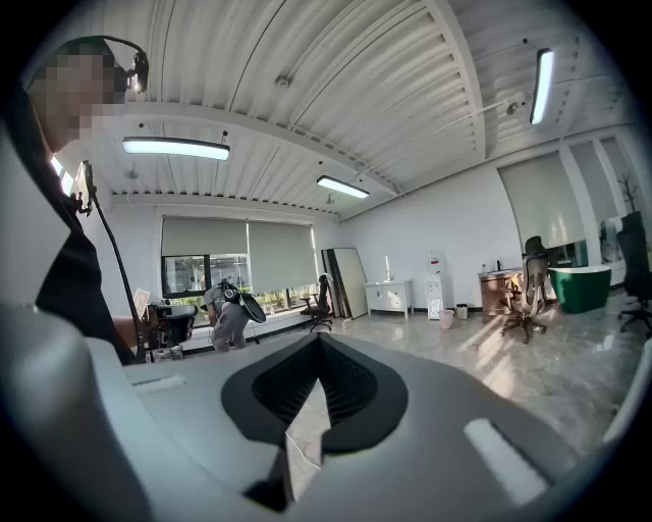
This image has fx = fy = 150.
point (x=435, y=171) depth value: 8.6ft
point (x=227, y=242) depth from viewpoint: 10.2ft
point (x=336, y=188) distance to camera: 8.3ft
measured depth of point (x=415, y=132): 5.6ft
